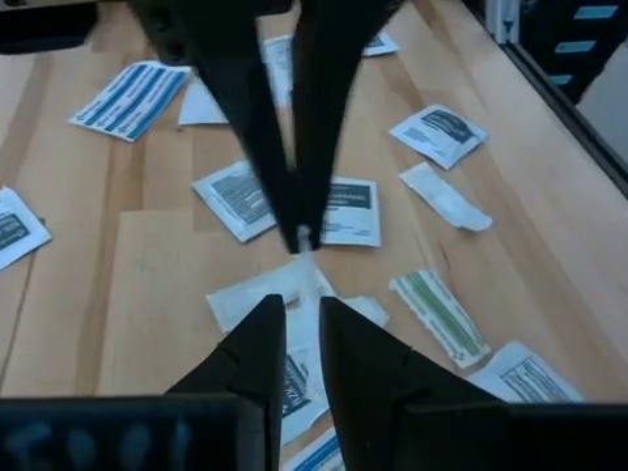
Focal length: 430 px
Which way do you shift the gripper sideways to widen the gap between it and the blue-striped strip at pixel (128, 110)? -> right
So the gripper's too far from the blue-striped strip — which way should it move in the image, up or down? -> up
